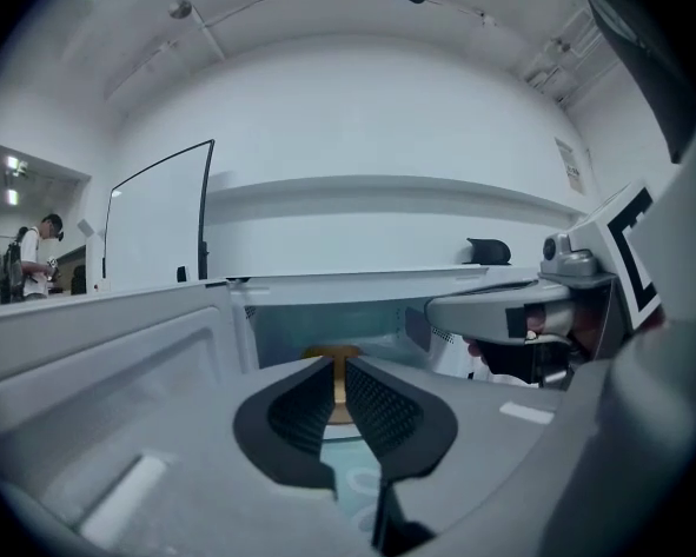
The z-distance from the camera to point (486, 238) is 1021 millimeters.
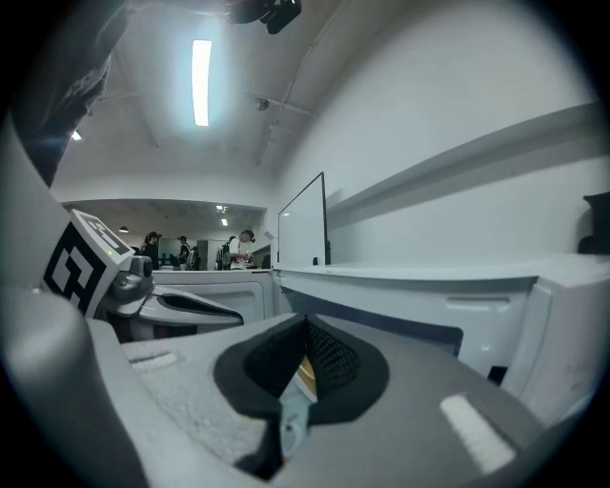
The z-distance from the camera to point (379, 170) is 817 millimeters.
